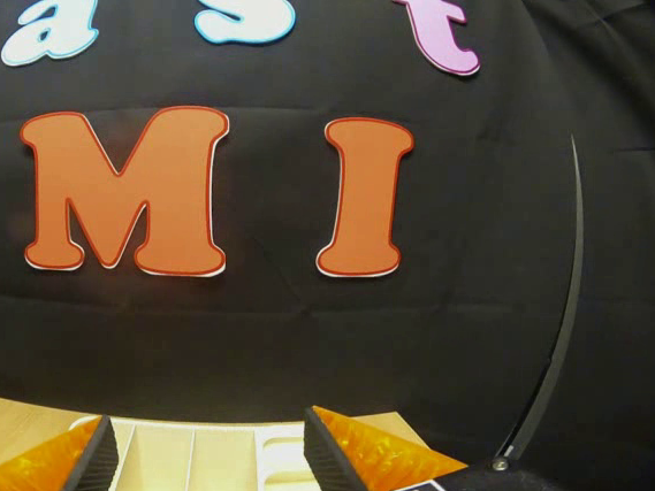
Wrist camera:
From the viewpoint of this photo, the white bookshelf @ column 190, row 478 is 42 cm away.
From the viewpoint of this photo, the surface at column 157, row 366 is 62 cm away.
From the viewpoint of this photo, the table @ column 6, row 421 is 48 cm away.
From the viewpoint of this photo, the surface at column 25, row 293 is 52 cm away.
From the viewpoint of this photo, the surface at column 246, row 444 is 43 cm away.
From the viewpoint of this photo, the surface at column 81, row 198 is 52 cm away.
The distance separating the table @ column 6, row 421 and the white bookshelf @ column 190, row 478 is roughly 47 cm.
